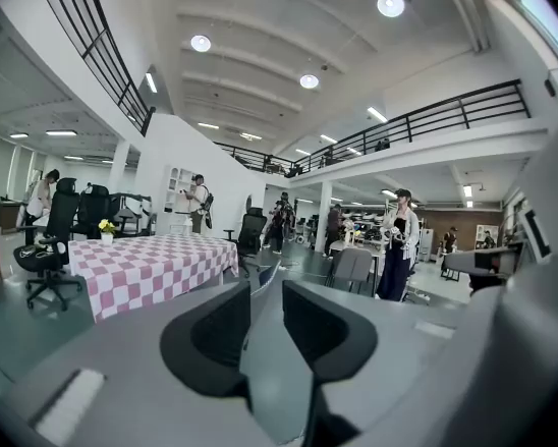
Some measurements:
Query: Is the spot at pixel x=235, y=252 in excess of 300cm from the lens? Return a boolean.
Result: false
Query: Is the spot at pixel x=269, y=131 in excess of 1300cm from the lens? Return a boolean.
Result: false
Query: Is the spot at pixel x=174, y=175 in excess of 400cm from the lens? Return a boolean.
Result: false
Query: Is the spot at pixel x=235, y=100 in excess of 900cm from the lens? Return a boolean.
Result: false
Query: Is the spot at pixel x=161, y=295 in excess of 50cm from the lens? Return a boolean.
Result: true
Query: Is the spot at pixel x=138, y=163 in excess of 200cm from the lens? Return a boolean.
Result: true
